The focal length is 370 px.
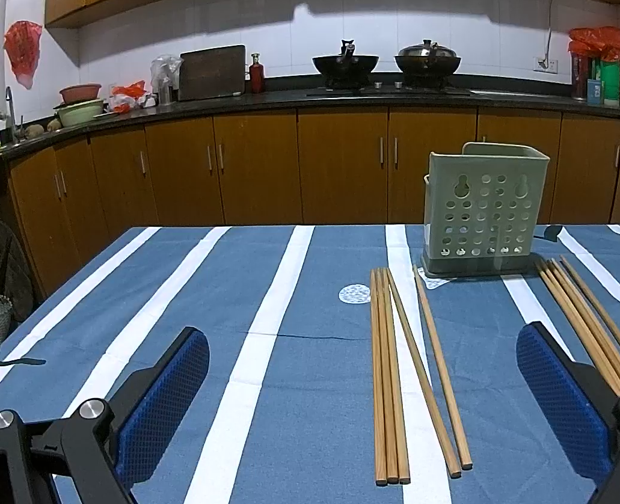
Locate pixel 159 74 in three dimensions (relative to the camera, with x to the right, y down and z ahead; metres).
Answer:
(-0.938, -1.019, 1.908)

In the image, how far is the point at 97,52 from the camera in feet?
6.552

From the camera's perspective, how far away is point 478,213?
367mm

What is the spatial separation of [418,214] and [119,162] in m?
1.499

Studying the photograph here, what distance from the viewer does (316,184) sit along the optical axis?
1.604m

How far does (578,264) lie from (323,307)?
337 millimetres

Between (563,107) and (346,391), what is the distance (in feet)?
5.410

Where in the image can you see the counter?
(515, 95)

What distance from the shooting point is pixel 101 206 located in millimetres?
1825

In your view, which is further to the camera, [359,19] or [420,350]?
[359,19]

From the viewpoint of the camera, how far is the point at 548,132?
52.44 inches

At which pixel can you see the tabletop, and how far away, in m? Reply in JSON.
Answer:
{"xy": [256, 408], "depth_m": 0.261}

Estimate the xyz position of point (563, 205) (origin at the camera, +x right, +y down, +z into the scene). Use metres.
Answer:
(1.205, -0.206, 1.466)

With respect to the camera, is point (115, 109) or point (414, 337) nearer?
point (414, 337)

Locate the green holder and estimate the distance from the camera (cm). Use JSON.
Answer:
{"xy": [485, 206], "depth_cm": 36.2}

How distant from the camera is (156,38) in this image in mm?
1923

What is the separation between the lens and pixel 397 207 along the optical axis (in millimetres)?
1602

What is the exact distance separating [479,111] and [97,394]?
61.92 inches

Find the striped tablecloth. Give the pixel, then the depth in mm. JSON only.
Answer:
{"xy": [220, 312], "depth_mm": 376}

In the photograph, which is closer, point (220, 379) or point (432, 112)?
point (220, 379)

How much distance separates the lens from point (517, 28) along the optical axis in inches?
62.58
